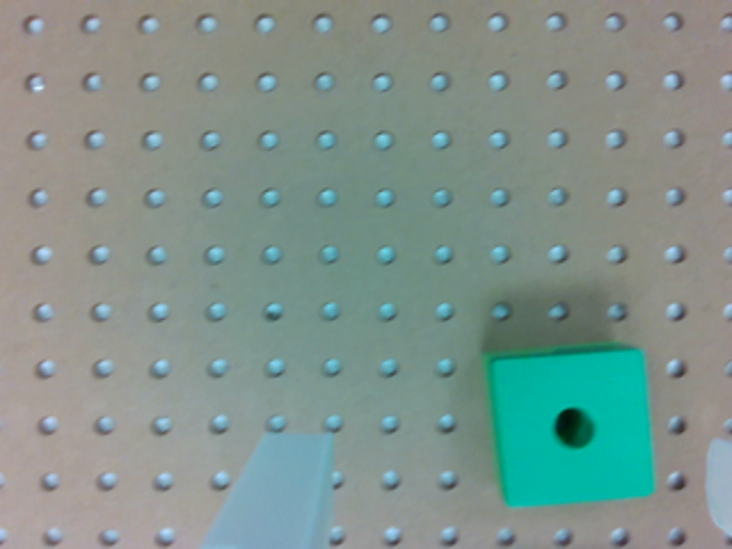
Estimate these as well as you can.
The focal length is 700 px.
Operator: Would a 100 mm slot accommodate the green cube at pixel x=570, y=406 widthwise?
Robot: Yes.
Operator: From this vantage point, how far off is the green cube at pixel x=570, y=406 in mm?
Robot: 358 mm.
